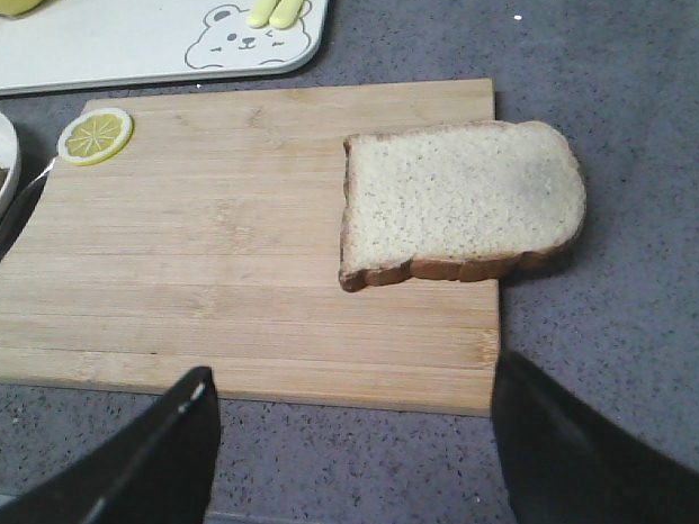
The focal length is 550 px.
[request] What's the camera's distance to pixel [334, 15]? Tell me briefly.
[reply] Approximately 19.5 in.
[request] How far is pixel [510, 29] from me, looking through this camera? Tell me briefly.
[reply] It's roughly 17.5 in from the lens.
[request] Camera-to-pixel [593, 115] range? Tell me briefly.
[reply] Roughly 15.0 in from the viewpoint.
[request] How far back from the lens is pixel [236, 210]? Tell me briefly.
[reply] Its depth is about 14.4 in.
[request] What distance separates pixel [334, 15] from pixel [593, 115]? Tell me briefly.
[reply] Looks like 9.7 in.
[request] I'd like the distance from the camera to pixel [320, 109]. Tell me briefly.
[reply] The depth is 16.0 in.
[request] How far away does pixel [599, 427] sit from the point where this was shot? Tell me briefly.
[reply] It's 3.3 in away.
